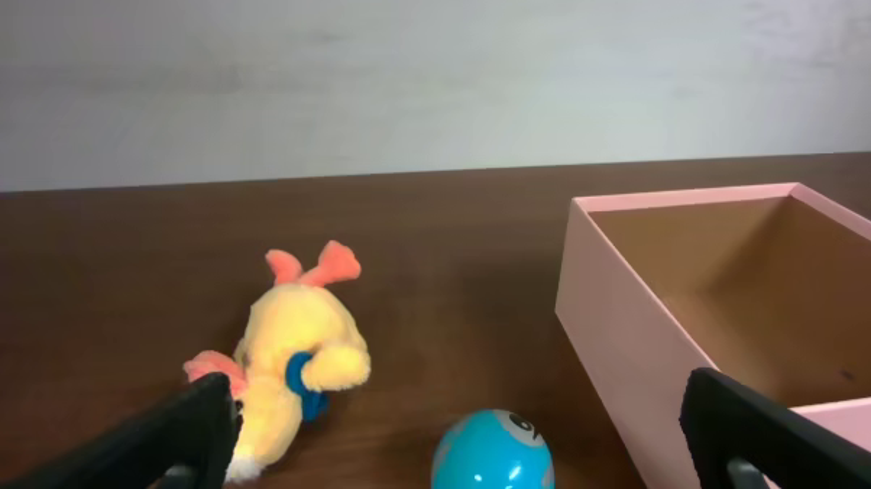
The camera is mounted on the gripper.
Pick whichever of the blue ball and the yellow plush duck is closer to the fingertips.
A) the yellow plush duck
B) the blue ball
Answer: B
